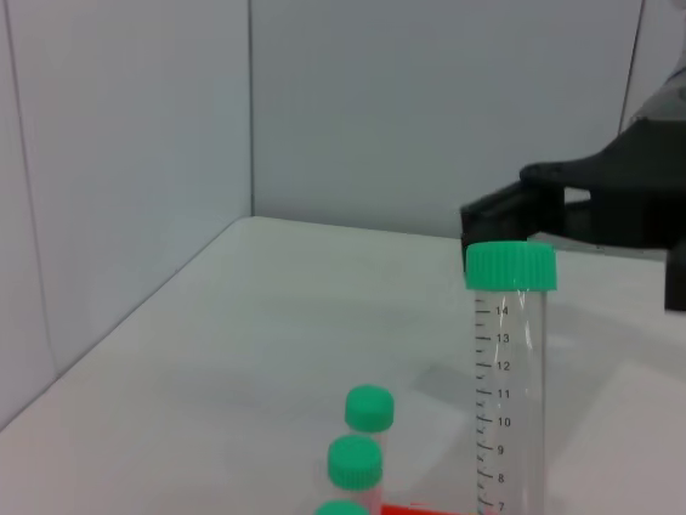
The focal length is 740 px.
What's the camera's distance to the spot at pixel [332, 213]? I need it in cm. 82.6
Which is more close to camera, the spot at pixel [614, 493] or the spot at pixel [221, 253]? spot at pixel [614, 493]
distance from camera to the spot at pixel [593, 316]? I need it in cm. 65.0
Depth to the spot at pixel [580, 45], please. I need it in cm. 70.5
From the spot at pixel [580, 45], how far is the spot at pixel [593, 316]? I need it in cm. 25.6
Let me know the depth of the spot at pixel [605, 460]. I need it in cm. 47.0
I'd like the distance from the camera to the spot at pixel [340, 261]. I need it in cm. 72.8
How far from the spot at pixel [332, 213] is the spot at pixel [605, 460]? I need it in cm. 43.5
